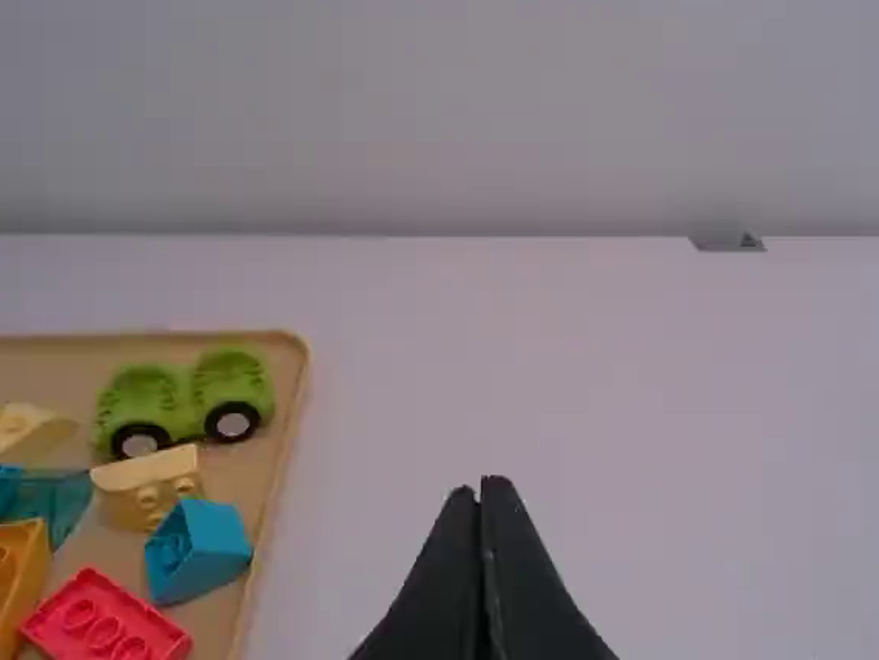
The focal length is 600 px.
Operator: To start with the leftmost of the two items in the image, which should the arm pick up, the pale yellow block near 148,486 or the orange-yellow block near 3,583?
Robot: the orange-yellow block
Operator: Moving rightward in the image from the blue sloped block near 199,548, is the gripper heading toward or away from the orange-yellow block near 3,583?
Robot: away from
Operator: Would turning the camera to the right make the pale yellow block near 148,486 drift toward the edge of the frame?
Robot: yes
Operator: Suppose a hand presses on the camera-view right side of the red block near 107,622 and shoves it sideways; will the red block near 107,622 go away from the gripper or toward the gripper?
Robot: away from the gripper
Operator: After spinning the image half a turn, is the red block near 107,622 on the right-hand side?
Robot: yes
